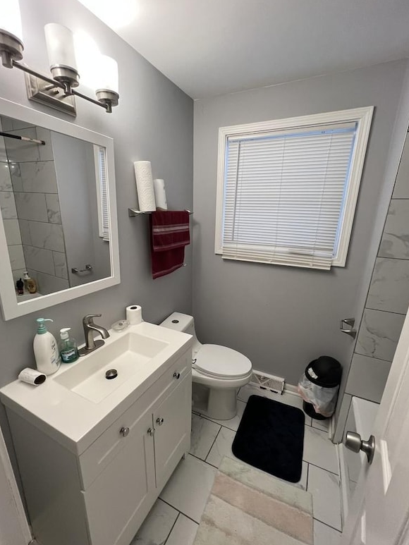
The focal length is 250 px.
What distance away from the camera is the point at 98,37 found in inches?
45.0

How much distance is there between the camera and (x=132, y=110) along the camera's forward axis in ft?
4.50

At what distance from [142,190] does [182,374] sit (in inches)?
41.4

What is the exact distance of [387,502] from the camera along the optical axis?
1.62ft

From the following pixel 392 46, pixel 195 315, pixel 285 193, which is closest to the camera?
pixel 392 46

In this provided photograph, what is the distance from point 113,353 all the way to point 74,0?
1576 mm

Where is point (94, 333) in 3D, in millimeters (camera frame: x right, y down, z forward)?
(-591, 329, 1276)

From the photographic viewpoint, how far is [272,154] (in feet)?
5.99

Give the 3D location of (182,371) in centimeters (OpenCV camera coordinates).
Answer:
(-12, 55, 132)

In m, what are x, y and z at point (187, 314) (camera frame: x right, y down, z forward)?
(-0.16, 0.40, 2.29)

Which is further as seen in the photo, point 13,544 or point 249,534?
point 249,534

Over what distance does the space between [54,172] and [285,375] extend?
2185 millimetres

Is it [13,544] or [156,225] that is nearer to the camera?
[13,544]

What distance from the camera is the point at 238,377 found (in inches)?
66.8

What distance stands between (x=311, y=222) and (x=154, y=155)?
3.87ft

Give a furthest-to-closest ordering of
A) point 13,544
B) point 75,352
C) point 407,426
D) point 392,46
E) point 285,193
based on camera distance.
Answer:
point 285,193, point 392,46, point 75,352, point 407,426, point 13,544

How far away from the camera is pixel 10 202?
35.3 inches

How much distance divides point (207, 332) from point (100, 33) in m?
2.14

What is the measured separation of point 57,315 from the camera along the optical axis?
1096mm

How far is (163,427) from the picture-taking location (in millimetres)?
1196

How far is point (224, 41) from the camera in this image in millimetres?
1301

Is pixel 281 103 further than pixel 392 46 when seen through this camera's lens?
Yes

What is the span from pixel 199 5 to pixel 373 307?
1.66 meters
